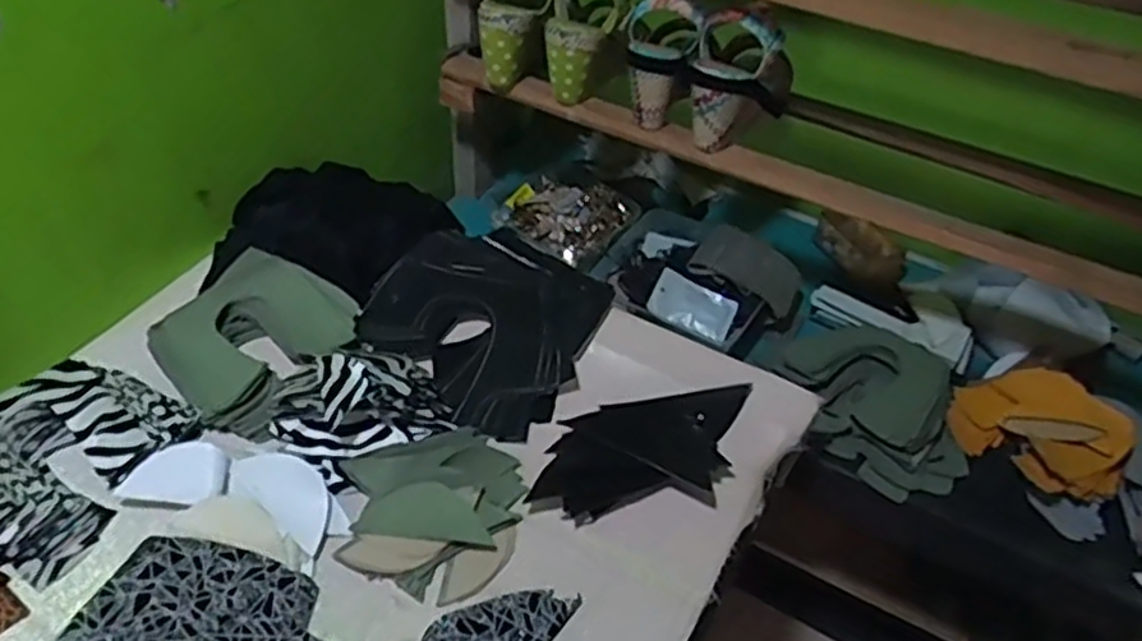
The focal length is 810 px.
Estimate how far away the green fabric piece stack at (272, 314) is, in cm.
75.6
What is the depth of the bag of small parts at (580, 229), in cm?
107.7
